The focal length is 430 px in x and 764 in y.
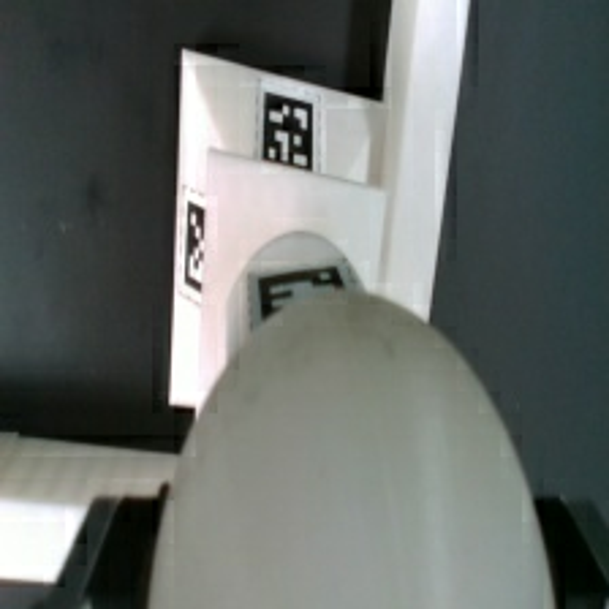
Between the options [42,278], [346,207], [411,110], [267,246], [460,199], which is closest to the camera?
[267,246]

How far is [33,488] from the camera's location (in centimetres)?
17.5

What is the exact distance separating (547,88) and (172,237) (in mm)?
178

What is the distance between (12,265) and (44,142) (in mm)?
33

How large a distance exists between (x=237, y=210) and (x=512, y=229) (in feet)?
0.48

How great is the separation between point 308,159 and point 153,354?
88mm

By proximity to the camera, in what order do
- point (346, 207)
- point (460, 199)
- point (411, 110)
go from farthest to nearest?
1. point (460, 199)
2. point (411, 110)
3. point (346, 207)

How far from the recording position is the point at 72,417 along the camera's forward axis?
0.642ft

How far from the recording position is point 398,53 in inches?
6.88

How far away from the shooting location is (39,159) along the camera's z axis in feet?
0.58

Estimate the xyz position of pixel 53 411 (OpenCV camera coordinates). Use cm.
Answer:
(-11.5, 2.8, 19.4)

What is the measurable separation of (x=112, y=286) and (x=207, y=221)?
3.31 inches

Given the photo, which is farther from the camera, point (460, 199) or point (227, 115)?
point (460, 199)

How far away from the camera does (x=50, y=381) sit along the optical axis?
0.629ft

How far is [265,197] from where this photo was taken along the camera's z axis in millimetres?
128

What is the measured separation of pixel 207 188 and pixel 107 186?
8.0cm

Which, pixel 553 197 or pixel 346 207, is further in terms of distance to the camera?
pixel 553 197

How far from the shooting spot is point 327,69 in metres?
0.19

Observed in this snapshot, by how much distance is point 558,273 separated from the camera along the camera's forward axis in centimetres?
21.9

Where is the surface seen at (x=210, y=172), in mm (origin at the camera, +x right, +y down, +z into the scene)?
(-29, -21, 125)

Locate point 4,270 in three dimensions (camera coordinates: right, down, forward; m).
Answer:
(-0.129, -0.007, 0.182)

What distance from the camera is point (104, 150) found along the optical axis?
0.18 metres

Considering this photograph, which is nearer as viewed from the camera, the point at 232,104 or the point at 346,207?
the point at 346,207
